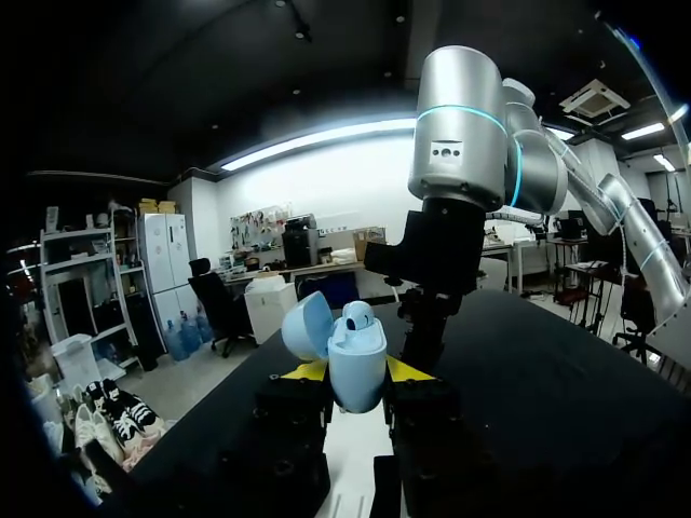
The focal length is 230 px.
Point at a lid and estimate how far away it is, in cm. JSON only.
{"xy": [308, 323], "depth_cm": 10.0}
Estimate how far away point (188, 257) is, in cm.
274.2
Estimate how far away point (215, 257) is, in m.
3.25
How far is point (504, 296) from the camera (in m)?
0.58
